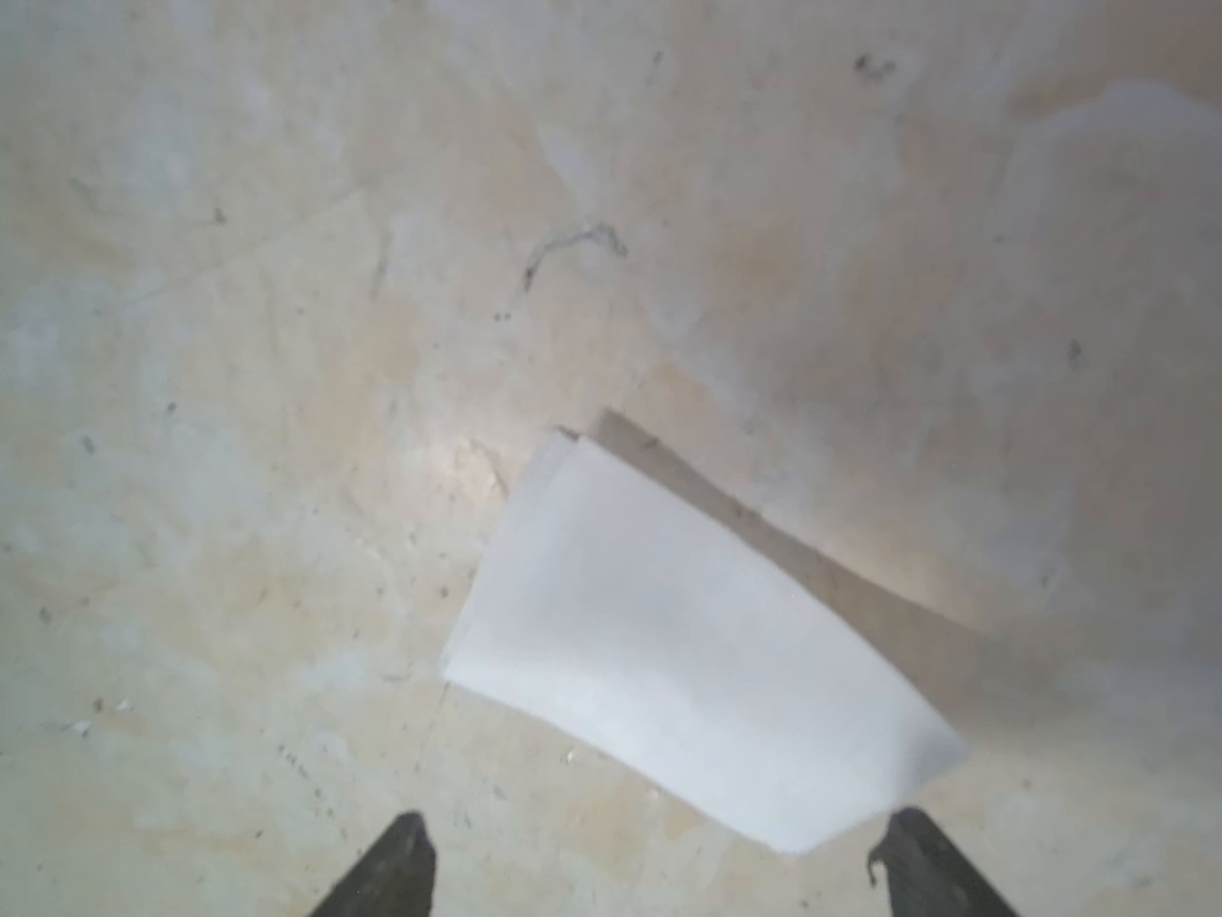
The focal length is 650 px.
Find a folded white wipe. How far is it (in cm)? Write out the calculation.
Position in the image: (690, 652)
Edges: (491, 546), (932, 777)
Size in pixels = sqrt((932 - 491)^2 + (777 - 546)^2) = 498 px
True size: about 8.8 cm
Distance from the camera = focal length * true size / size in pixels = 650 * 8.8 / 498 = 11.5 cm
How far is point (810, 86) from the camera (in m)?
0.08
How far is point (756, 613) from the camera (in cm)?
11.2
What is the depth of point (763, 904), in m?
0.14
